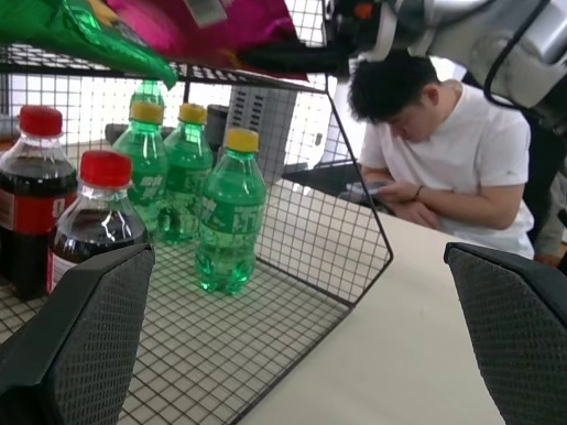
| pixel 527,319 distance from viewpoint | 3 inches. |
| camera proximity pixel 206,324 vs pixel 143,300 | Pixel 143,300. |
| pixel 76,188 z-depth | 14 inches. |
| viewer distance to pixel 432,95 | 41 inches. |
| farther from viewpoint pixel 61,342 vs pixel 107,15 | Pixel 107,15. |
